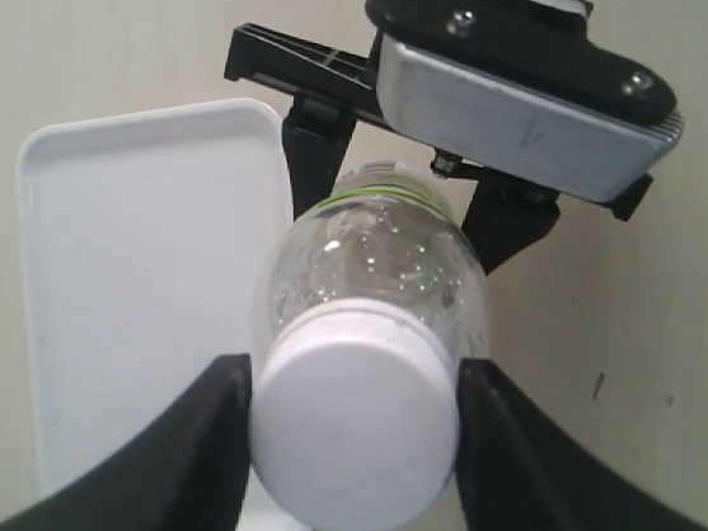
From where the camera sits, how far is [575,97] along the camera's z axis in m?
0.158

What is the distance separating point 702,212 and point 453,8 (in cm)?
20.3

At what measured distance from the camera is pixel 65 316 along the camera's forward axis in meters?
0.423

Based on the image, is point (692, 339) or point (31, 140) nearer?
point (692, 339)

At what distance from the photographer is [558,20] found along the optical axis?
0.185 metres

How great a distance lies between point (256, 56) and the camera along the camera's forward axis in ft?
0.814

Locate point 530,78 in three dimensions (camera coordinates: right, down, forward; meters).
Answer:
(0.045, -0.048, 0.157)

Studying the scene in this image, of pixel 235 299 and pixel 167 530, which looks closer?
pixel 167 530

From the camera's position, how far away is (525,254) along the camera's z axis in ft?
1.084

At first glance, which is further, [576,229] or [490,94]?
[576,229]

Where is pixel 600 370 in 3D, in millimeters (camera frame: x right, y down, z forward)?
(125, 53, 323)

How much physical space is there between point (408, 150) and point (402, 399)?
25.8 centimetres

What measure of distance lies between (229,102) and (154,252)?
107 millimetres

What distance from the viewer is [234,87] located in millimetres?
375

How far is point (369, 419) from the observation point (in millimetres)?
92

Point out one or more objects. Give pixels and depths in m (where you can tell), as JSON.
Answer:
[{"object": "tray", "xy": [141, 280], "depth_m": 0.403}, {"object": "white bottle cap", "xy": [354, 424]}]

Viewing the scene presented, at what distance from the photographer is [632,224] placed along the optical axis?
0.313 meters

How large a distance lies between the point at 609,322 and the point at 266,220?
7.76 inches
